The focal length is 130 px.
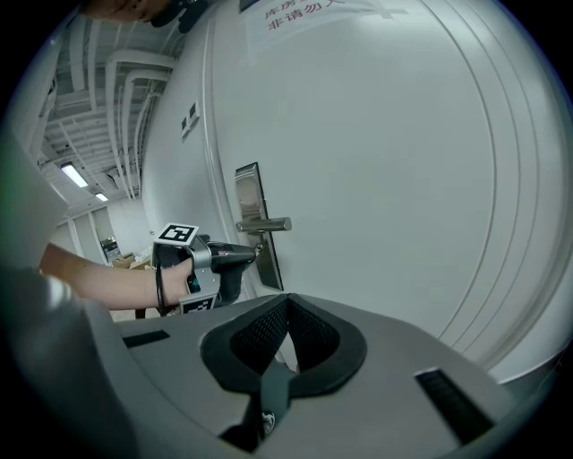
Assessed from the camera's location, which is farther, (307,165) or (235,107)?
(235,107)

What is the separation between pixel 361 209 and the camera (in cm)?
19.9

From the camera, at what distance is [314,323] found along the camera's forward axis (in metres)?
0.072

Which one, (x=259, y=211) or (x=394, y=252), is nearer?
(x=394, y=252)

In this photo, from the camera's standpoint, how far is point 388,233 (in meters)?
0.187

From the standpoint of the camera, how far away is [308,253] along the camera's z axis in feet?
0.902

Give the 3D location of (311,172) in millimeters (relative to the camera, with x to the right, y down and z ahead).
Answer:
(38, -94, 221)

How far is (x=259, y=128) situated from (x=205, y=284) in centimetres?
30.1

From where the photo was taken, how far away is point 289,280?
12.91 inches

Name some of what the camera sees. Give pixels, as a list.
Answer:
- white door (404, 134)

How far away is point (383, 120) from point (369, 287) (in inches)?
11.14

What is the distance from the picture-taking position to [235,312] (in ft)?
0.239

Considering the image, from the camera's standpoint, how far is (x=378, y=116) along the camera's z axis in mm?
142

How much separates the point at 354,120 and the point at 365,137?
0.032 metres

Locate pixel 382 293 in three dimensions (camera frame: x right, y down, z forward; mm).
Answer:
(180, 127, 215)

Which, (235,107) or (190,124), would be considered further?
(190,124)

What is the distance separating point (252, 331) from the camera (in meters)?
0.064

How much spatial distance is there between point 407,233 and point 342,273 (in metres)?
0.138
